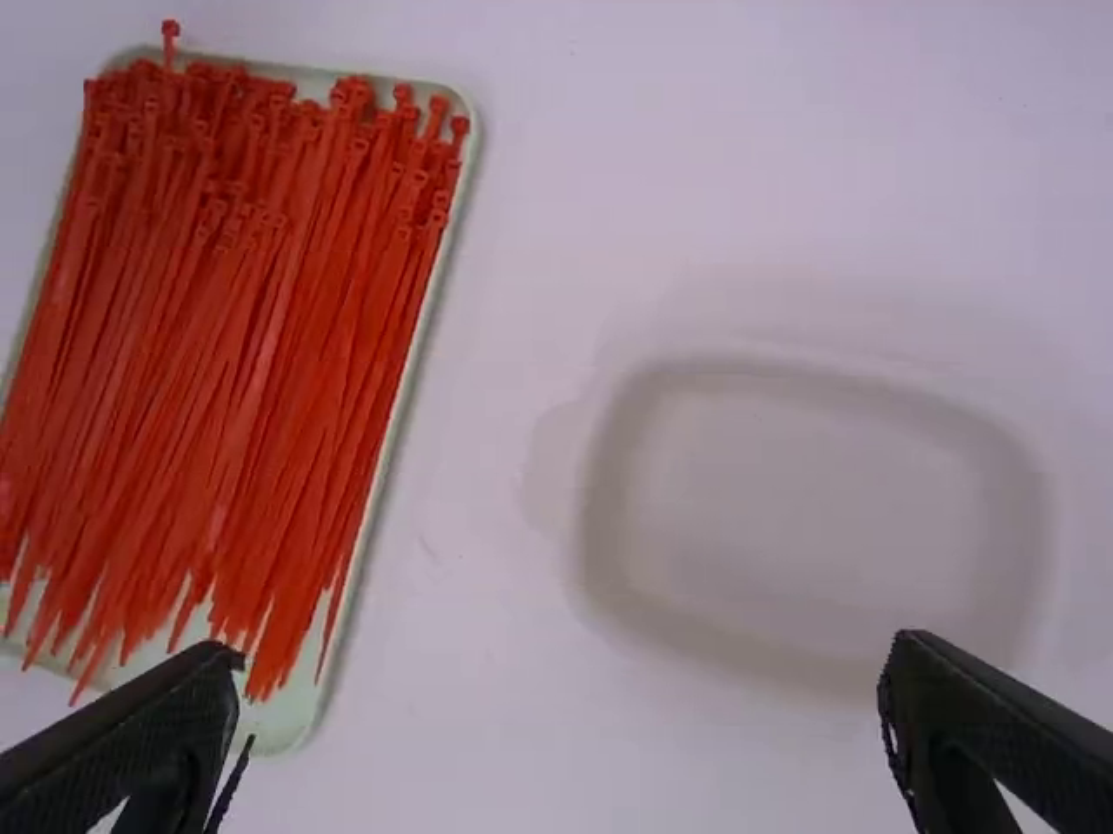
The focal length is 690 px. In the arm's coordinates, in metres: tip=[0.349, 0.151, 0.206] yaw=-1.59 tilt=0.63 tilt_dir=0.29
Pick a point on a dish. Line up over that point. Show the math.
Dish: at (809, 511)
Where the gripper would land: (673, 568)
Error right in the image ≈ 0.064 m
Error up in the image ≈ 0.026 m
Image right, in the arm's axes = (cos(yaw), sin(yaw)) = (cos(-1.59), sin(-1.59)) = (-0.019, -1.000)
Image up, in the arm's axes = (-sin(yaw), cos(yaw)) = (1.000, -0.019)
Move = error right × image right + error up × image up = 0.064 × (-0.019, -1.000) + 0.026 × (1.000, -0.019) = (0.025, -0.064) m
Goal = tip + move = (0.349, 0.151) + (0.025, -0.064) = (0.374, 0.087) m
Distance to move = √(0.025² + (-0.064)²) = 0.069 m
Lined up before moving (within 0.02 m)? 0.069 ≥ 0.02, so no
